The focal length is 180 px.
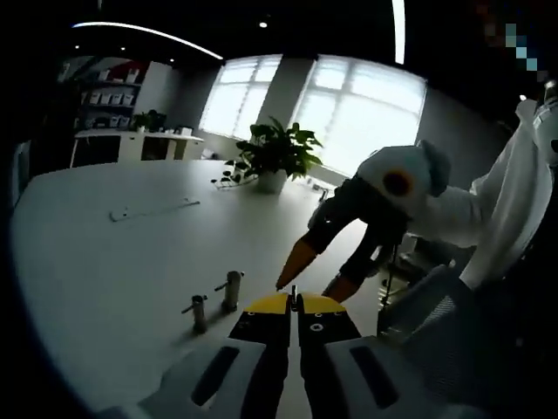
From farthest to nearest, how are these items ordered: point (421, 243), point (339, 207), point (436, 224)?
1. point (421, 243)
2. point (436, 224)
3. point (339, 207)

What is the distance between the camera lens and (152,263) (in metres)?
0.248

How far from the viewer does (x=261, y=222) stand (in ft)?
1.808

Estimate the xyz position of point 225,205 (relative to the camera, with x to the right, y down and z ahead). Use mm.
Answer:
(-215, -25, 582)

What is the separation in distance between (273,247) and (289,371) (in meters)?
0.299

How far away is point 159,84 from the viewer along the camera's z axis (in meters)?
3.050

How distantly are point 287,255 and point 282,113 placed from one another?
2691 millimetres

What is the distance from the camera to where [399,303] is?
28.5 cm

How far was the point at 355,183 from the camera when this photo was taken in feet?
0.594

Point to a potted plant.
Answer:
(272, 159)

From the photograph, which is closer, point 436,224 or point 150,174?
point 436,224

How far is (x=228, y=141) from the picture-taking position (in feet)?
10.443

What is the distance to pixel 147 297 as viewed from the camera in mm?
187

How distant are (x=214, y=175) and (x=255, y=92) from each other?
2836mm

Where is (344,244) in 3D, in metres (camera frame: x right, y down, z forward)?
(0.178, 0.104, 0.588)

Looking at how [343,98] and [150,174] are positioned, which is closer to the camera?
[150,174]

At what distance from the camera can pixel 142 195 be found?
1.414ft

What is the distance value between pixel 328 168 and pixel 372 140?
0.724m
